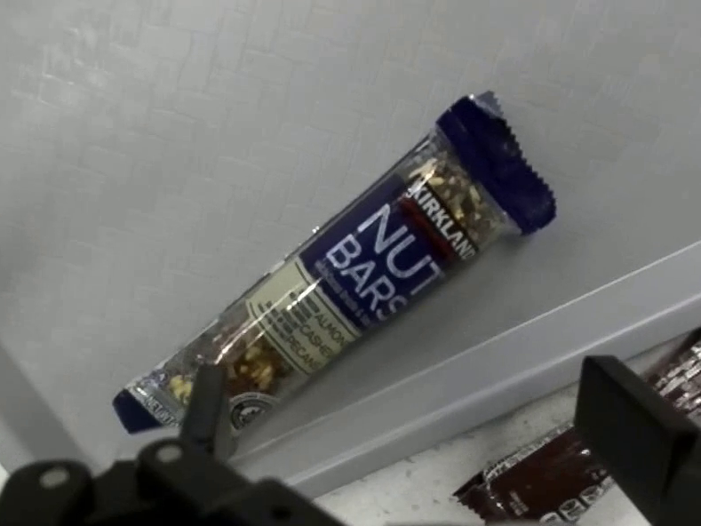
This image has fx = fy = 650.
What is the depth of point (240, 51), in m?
0.196
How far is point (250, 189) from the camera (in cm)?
21.1
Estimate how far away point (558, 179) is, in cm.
20.9
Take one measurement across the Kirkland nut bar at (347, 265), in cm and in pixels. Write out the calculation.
Actual size ≈ 16.1 cm
Edges: (120, 418), (520, 150)
Apparent size = √((520 - 120)² + (418 - 150)²) = 481 px
